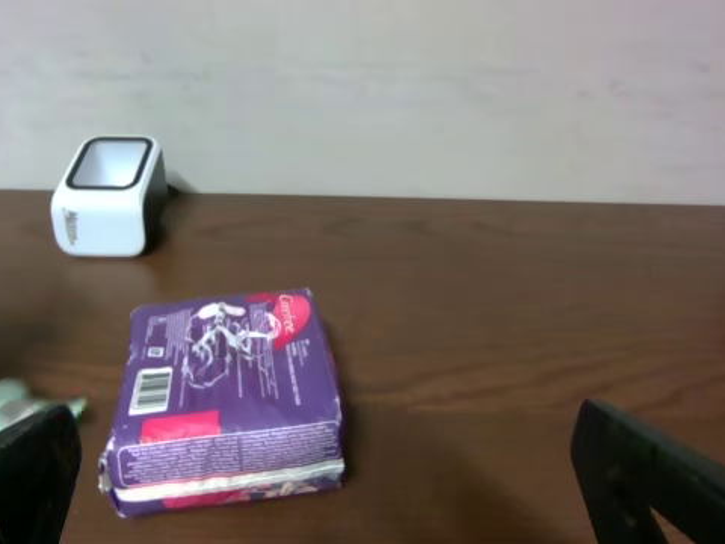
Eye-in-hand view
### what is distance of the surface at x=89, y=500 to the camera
24.7 cm.

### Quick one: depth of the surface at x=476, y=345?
37.7 cm.

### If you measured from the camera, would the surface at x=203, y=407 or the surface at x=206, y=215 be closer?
The surface at x=203, y=407.

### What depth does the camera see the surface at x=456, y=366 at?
35.4 cm.

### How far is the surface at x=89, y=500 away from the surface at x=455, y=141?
49.1 cm.

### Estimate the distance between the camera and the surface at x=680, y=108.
56.5 cm.

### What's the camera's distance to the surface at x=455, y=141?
57.1 cm.

